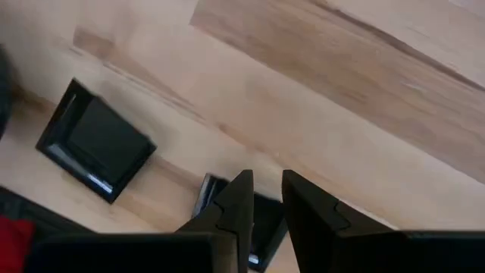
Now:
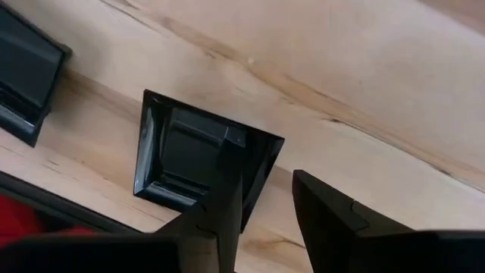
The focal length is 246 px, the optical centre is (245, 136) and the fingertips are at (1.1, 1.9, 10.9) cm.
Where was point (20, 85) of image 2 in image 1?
[109, 160]
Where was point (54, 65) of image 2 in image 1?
[138, 150]
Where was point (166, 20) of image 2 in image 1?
[222, 125]
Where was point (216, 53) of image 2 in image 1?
[253, 148]
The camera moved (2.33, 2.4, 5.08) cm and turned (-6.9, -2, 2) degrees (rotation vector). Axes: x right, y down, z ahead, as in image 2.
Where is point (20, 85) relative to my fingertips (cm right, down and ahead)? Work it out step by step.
In image 1: (109, 160)
Lens distortion: small
Without the rotation = (109, 160) rotated by (6.9, 2, -2) degrees = (121, 135)
Disparity in x = 121 - 20 = 101 px
Pixels from centre = 121 - 245 = -124 px
Depth = (focal length * move right - pixels from centre * move ahead) / disparity = (246 * 2.33 - (-124) * 5.08) / 101 = (573.18 - (-629.92)) / 101 = 1203.1 / 101 = 11.9 cm
Right of the camera = (x - centre x) * depth / focal length = (20 - 245) * 11.9 / 246 = -10.9 cm
Down from the camera = (y - centre y) * depth / focal length = (85 - 136) * 11.9 / 246 = -2.5 cm
From the fingertips = (right, down, depth) - fingertips = (-10.9, -2.5, 11.9) - (1.1, 1.9, 10.9) = (-12.0, -4.4, 1.0) cm
If I closed now, would that point be between the fingertips? no
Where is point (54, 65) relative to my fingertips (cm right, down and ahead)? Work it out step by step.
In image 1: (138, 150)
Lens distortion: small
Without the rotation = (138, 150) rotated by (6.9, 2, -2) degrees = (148, 124)
Disparity in x = 148 - 54 = 94 px
Pixels from centre = 148 - 245 = -97 px
Depth = (focal length * move right - pixels from centre * move ahead) / disparity = (246 * 2.33 - (-97) * 5.08) / 94 = (573.18 - (-492.76)) / 94 = 1065.94 / 94 = 11.3 cm
Right of the camera ~ -8.9 cm
Down from the camera ~ -3.4 cm
From the fingertips = (right, down, depth) - fingertips = (-8.9, -3.4, 11.3) - (1.1, 1.9, 10.9) = (-10.0, -5.3, 0.4) cm
If I closed now, would that point be between the fingertips? no
